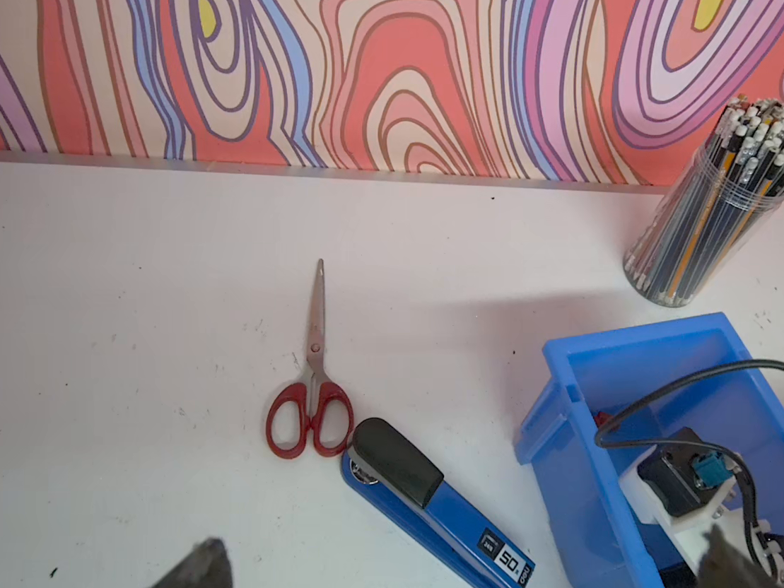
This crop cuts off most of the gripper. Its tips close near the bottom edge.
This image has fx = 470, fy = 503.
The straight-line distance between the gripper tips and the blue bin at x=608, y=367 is 281 mm.
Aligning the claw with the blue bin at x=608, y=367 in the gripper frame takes 112 mm to the right and 115 mm down.
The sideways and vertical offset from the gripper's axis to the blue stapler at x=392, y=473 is 42 mm to the left and 141 mm down.
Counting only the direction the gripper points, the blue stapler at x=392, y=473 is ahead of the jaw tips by 158 mm.
